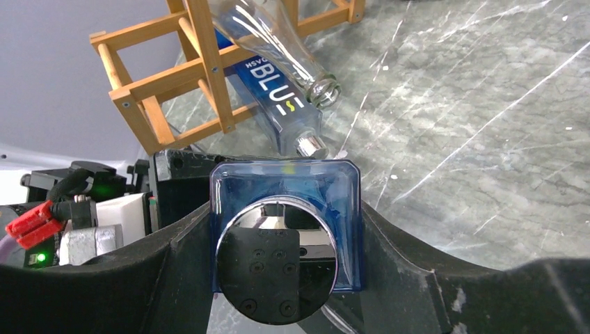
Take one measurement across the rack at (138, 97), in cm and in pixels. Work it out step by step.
Real span: about 16.3 cm
Edge pixels: (156, 19), (208, 135)
Apparent span = sqrt((208 - 156)^2 + (135 - 19)^2) = 127 px
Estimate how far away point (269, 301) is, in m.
0.10
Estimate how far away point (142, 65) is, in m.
0.68
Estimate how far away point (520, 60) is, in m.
0.31
